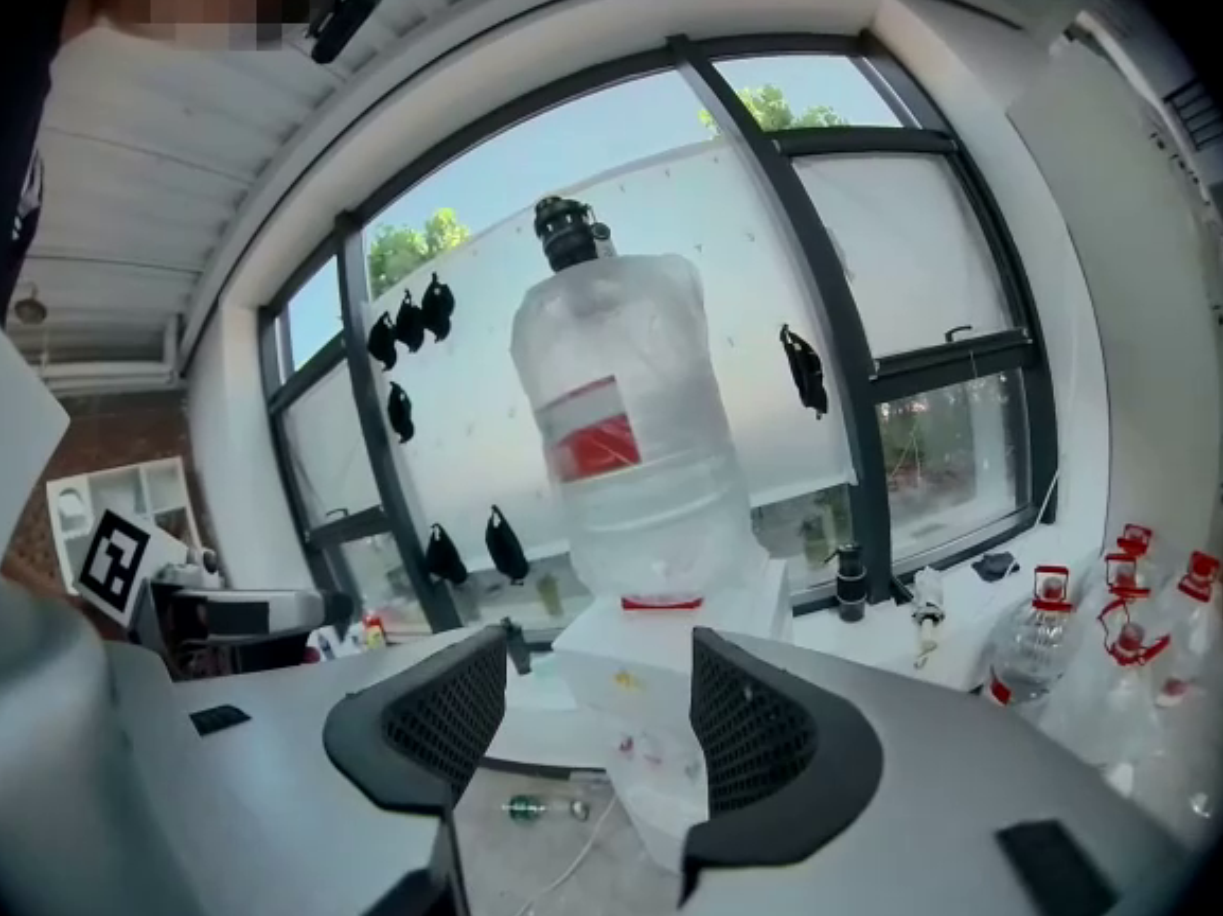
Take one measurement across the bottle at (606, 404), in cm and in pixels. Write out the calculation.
Physical size ≈ 22.2 cm
Edge pixels: (537, 420), (715, 380)
Apparent size = √((715 − 537)² + (420 − 380)²) = 182 px
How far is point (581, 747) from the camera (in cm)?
84.9
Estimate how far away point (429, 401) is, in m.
1.17
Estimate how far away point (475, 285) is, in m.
1.04
